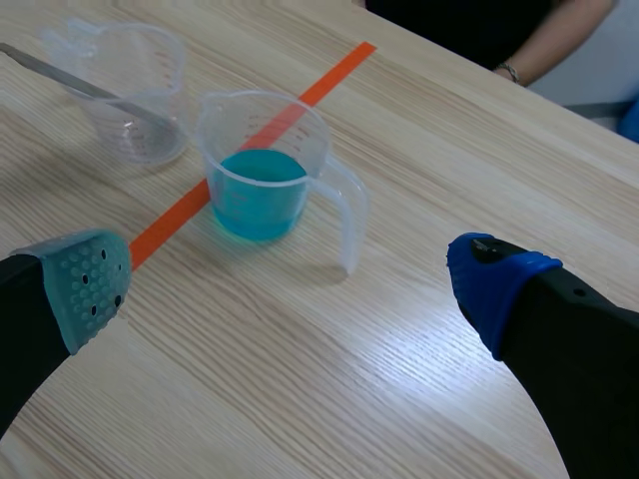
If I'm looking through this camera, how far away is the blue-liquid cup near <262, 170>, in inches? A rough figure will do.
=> It's about 13 inches away.
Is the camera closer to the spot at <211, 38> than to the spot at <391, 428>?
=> nope
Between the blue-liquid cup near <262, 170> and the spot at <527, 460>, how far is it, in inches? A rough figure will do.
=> approx 12 inches
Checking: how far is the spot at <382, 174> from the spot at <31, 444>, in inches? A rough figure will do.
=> 13 inches
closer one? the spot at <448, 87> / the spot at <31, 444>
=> The spot at <31, 444>, I think.
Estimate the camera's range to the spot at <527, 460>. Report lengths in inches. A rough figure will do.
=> Roughly 11 inches from the viewpoint.
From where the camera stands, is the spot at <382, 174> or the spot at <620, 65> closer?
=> Pretty sure it's the spot at <382, 174>.
